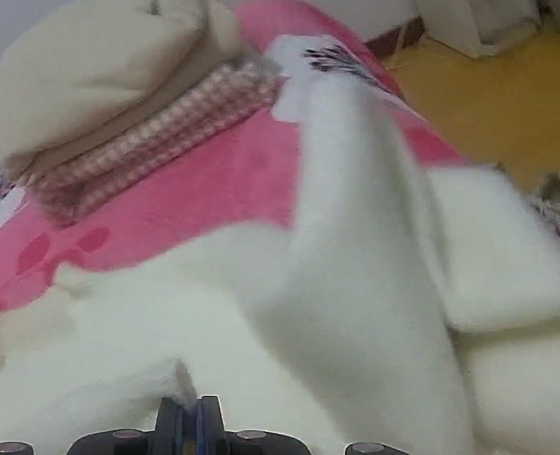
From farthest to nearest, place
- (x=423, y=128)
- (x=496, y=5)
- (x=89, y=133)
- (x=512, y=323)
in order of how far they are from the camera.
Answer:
(x=496, y=5), (x=89, y=133), (x=423, y=128), (x=512, y=323)

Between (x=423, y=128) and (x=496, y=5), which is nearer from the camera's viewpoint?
(x=423, y=128)

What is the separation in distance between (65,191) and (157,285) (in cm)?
20.2

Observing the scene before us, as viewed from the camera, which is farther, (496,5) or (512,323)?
(496,5)

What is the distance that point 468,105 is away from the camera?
1191 millimetres

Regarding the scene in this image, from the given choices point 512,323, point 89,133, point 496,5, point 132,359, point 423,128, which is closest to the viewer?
point 512,323

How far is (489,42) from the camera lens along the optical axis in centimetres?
128.8

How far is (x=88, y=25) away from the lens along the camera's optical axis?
495mm

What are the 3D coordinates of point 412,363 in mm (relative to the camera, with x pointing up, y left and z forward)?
(-41, -43, 162)

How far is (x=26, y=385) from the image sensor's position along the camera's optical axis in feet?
1.06

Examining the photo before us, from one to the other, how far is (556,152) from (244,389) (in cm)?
95.5

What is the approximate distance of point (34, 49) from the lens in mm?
507

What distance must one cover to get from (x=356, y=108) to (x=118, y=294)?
0.682 feet

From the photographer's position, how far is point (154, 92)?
43.9 cm

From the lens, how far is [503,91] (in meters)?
1.17

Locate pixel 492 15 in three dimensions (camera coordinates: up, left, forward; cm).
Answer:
(55.5, -56.8, 125.0)

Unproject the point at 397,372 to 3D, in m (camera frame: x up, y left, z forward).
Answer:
(-0.045, -0.038, 0.162)

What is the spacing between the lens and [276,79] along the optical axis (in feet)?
1.55

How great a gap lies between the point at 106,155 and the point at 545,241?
372 millimetres

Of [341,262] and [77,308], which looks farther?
[77,308]

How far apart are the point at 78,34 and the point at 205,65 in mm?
158

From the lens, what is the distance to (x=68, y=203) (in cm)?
46.9

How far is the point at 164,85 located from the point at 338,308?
13.05 inches
